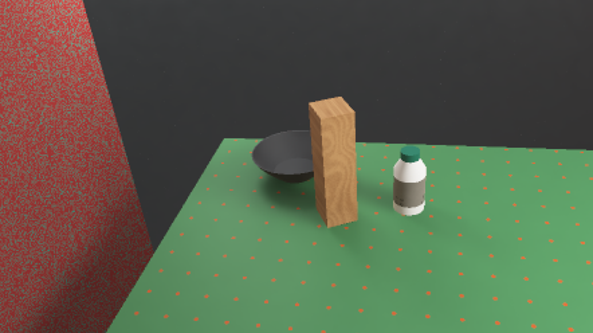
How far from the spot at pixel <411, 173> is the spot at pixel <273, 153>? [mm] 296
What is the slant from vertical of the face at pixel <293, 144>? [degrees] 43
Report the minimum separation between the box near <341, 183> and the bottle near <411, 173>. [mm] 66
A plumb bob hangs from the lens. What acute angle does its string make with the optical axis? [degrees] 58
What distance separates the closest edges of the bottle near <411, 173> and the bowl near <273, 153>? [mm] 121
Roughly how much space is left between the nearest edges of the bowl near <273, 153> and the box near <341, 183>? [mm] 44
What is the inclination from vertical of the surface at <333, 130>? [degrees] 0
